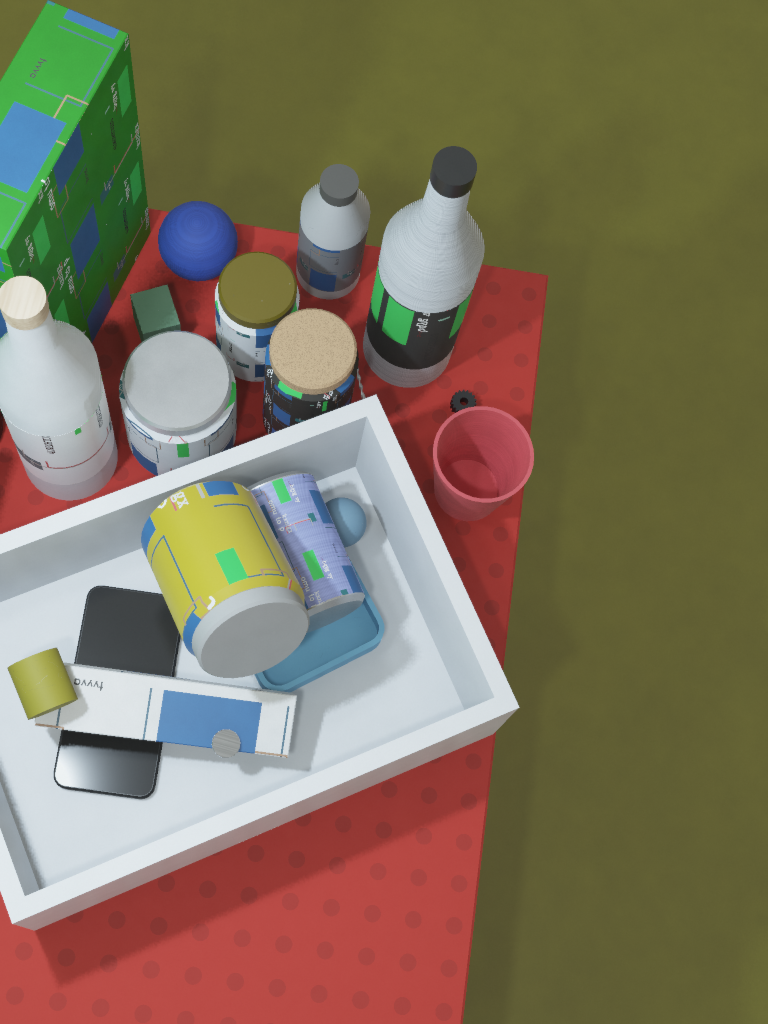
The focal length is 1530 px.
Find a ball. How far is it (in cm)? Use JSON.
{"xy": [197, 240], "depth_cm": 125.0}
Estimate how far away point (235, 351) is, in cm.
123.0
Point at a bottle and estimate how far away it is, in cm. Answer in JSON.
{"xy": [53, 396], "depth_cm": 105.0}
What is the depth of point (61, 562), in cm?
117.8
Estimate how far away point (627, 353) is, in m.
2.050
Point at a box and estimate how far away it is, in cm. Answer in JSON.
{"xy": [174, 710], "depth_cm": 113.5}
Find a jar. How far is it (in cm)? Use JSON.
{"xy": [252, 309], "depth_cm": 117.5}
